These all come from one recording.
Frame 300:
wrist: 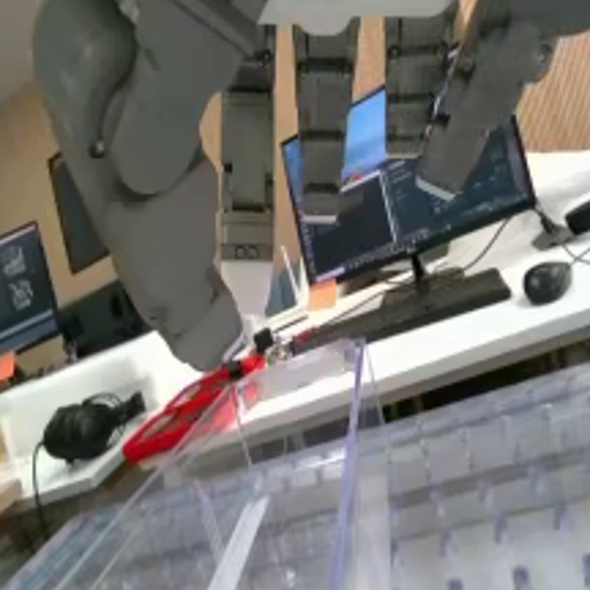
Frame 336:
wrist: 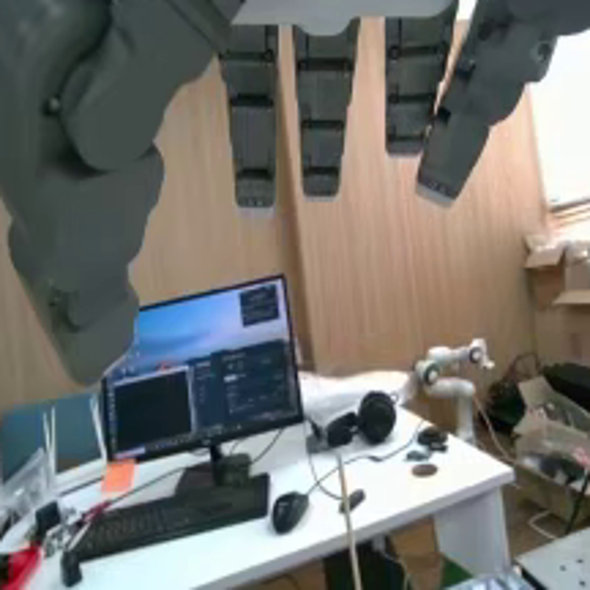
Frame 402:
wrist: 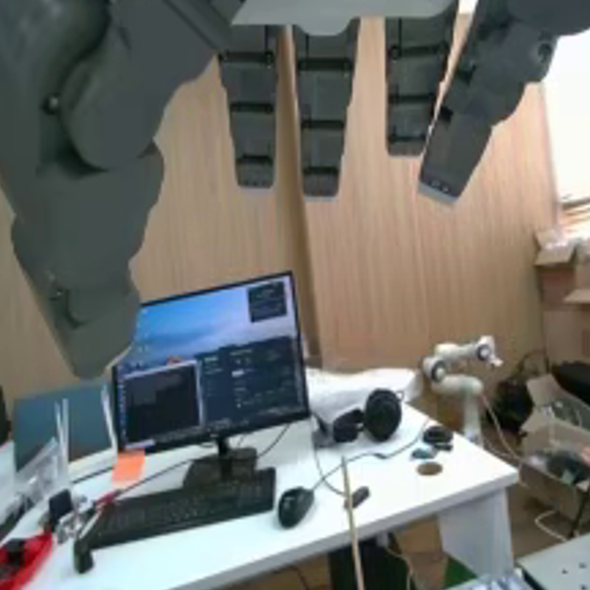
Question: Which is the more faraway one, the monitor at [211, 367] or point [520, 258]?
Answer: Point [520, 258].

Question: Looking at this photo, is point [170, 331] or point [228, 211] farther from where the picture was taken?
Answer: Point [228, 211].

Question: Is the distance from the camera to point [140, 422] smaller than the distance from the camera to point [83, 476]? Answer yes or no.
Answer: Yes.

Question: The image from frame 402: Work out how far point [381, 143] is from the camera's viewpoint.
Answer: Around 275.4 centimeters.

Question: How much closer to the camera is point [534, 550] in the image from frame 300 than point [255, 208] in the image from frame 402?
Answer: 270.5 centimeters.

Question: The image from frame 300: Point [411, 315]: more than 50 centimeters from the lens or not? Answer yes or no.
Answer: Yes.

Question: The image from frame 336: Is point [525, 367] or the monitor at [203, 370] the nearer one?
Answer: The monitor at [203, 370].

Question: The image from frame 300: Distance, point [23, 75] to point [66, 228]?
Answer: Around 244.4 centimeters.

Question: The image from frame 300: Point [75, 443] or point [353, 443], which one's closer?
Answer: Point [353, 443].

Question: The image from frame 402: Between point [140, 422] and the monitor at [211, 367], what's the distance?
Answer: Around 22.7 centimeters.

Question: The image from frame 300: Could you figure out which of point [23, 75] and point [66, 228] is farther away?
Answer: Point [23, 75].

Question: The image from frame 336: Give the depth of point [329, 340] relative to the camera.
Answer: Around 267.1 centimeters.

